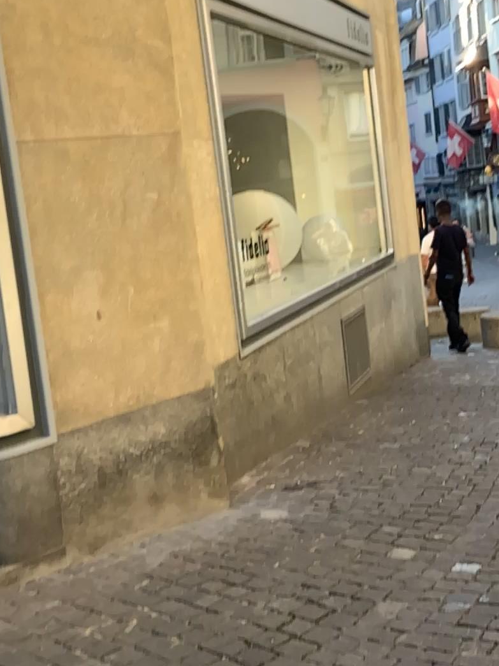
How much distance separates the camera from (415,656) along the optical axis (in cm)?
313

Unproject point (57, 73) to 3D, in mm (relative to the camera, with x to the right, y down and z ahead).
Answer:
(-787, -1061, 4149)

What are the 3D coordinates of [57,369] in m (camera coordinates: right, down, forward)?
(-0.78, 0.15, 4.21)

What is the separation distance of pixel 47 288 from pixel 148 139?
854 millimetres

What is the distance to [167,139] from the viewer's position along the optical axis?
4618 mm

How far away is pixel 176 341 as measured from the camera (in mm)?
4691

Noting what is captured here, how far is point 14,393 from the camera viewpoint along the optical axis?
4.14 meters

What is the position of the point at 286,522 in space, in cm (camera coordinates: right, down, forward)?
(16, 83, 456)

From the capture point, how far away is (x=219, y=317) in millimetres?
4879

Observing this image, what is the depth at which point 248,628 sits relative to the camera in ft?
11.3

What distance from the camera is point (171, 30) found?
463 cm

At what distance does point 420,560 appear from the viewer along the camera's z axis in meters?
3.97

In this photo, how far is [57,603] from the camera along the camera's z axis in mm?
3776
